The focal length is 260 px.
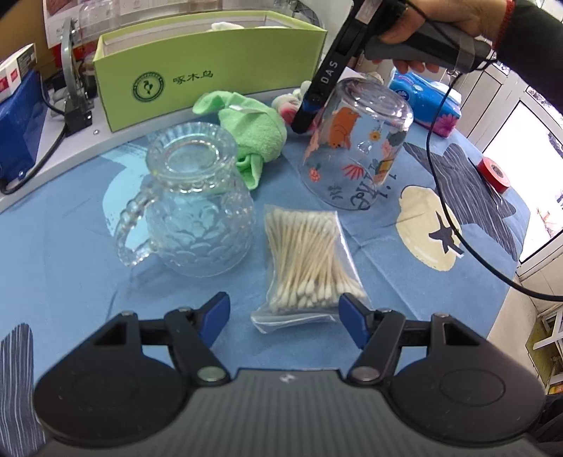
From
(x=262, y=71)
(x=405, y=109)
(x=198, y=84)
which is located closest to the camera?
(x=405, y=109)

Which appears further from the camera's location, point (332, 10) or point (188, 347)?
point (332, 10)

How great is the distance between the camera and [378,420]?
0.137 ft

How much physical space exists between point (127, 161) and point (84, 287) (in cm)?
13.3

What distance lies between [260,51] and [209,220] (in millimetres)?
225

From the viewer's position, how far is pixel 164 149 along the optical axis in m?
0.128

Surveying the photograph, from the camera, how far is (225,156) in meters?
0.139

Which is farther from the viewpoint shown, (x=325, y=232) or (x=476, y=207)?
(x=476, y=207)

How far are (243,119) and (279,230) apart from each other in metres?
0.107

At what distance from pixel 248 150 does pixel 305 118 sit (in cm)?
6.1

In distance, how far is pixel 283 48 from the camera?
25.6 centimetres

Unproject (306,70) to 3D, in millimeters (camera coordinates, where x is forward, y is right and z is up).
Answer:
(303, 22, 220)

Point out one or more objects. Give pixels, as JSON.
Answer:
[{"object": "printed glass tumbler", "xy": [355, 144]}, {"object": "textured glass mug", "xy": [190, 200]}]

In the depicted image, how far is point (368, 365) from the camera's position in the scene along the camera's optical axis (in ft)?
0.210

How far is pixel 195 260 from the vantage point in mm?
157

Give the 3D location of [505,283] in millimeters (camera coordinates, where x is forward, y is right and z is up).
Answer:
(225, 250, -58)

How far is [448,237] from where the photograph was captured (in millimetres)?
243

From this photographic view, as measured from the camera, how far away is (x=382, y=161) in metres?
0.190
